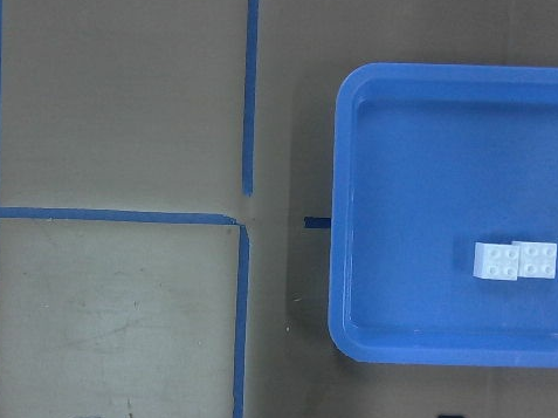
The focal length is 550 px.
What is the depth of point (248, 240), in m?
0.512
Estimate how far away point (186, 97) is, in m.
0.498
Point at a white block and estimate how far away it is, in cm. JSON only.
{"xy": [496, 260], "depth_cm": 49.5}
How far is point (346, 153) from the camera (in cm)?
47.2
